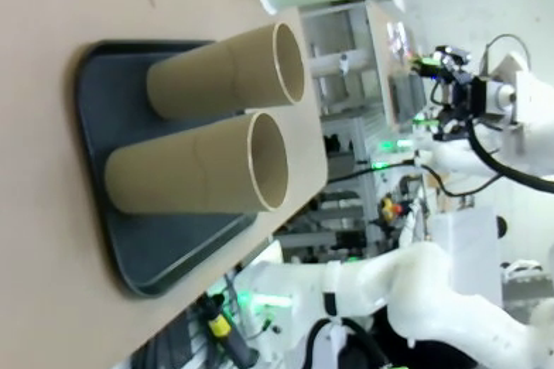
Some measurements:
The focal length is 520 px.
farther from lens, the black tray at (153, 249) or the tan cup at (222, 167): the black tray
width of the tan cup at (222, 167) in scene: 7.1 cm
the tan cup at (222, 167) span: 16.7 cm
